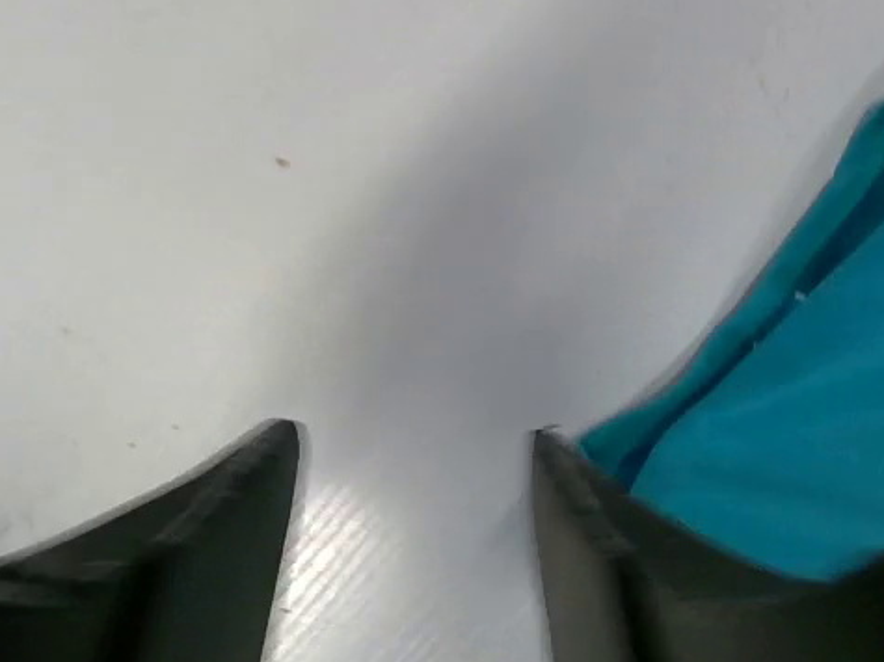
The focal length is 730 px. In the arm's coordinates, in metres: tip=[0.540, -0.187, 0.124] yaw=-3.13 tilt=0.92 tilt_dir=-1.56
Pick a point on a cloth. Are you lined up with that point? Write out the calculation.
Cloth: at (851, 419)
Where the gripper would land if it went straight down: (429, 425)
Offset right in the image ≈ 0.132 m
Offset up in the image ≈ 0.003 m
Image right, in the arm's axes = (cos(yaw), sin(yaw)) = (cos(-3.13), sin(-3.13)) = (-1.000, -0.012)
Image up, in the arm's axes = (-sin(yaw), cos(yaw)) = (0.012, -1.000)
Move = offset right × image right + offset up × image up = 0.132 × (-1.000, -0.012) + 0.003 × (0.012, -1.000) = (-0.132, -0.005) m
Target = tip + move = (0.540, -0.187) + (-0.132, -0.005) = (0.408, -0.192) m
Length of the move = √((-0.132)² + (-0.005)²) = 0.132 m
Lined up (within 0.02 m)? 0.132 ≥ 0.02, so no
